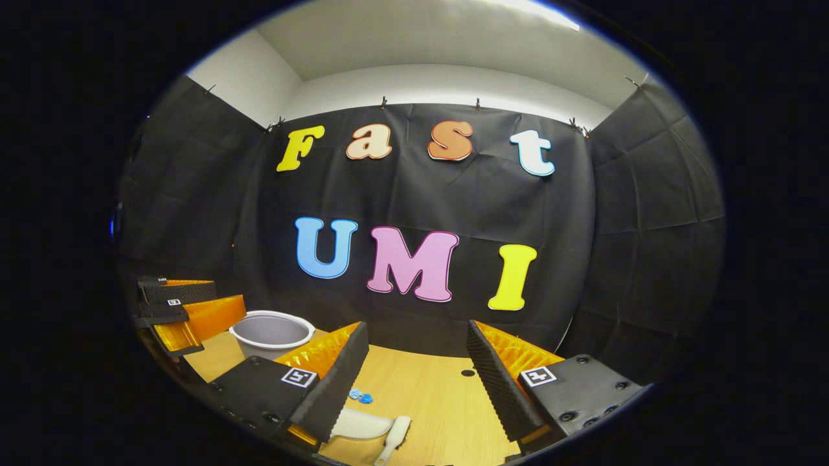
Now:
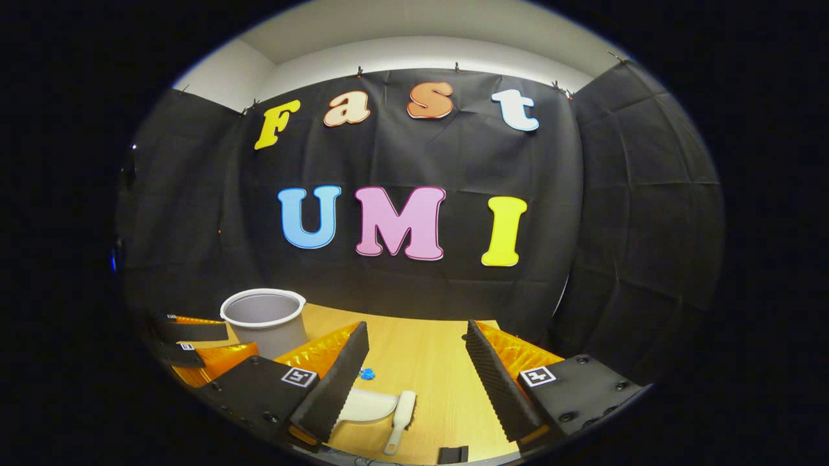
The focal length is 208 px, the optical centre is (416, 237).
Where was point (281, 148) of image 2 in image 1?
[302, 174]
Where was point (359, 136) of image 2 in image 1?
[379, 173]
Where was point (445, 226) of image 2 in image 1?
[455, 270]
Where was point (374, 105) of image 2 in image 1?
[395, 141]
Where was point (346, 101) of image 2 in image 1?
[369, 133]
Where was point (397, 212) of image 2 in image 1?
[411, 254]
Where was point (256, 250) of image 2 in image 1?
[268, 270]
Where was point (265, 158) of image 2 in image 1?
[286, 181]
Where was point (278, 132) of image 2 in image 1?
[301, 157]
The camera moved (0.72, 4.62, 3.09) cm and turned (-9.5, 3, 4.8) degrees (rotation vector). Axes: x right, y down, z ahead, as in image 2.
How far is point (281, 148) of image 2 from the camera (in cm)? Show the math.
Match in image 1: (302, 174)
Lens distortion: too large to triangulate
Depth by eye ~ 77.0 cm
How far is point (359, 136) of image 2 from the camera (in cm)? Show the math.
Match in image 1: (379, 173)
Lens distortion: too large to triangulate
Depth by eye ~ 76.7 cm
